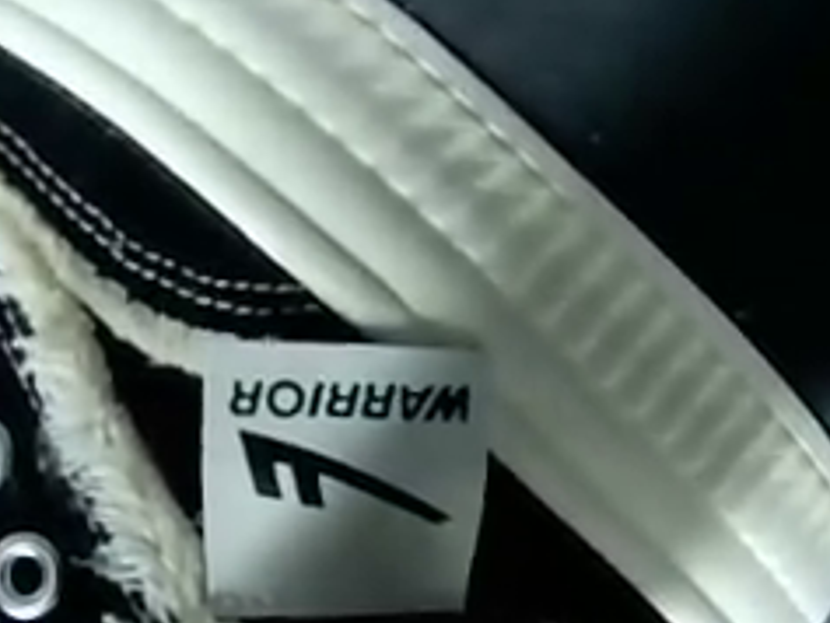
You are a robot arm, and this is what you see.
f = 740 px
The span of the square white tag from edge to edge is 0.036 meters.
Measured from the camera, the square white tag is 0.091 meters away.
